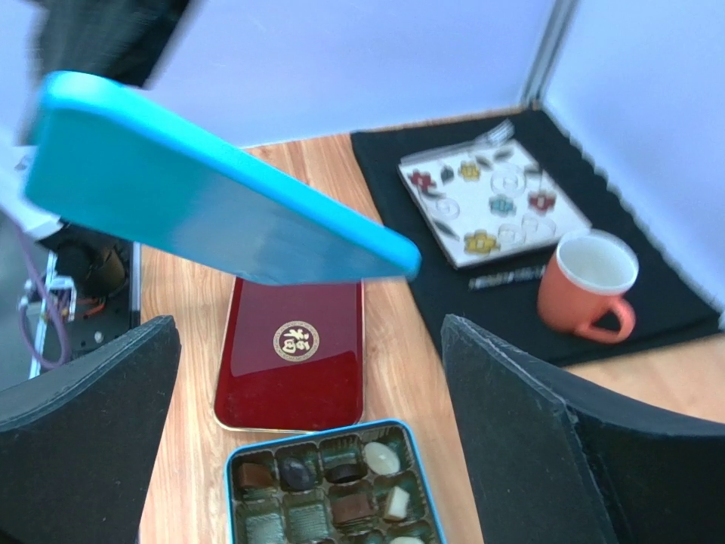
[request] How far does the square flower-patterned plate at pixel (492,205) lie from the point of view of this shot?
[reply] The square flower-patterned plate at pixel (492,205) appears at a camera distance of 0.730 m.
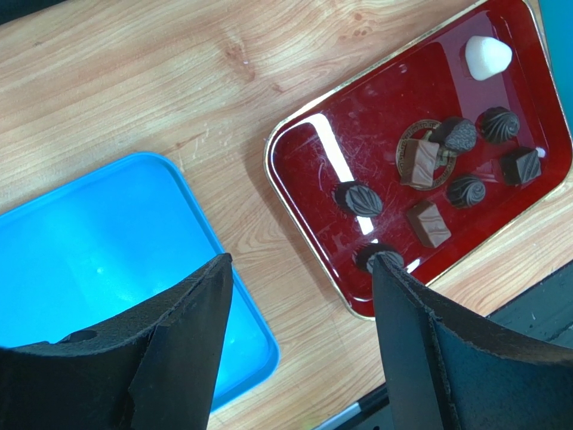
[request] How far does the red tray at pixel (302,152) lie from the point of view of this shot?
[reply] The red tray at pixel (302,152) appears at a camera distance of 0.275 m.
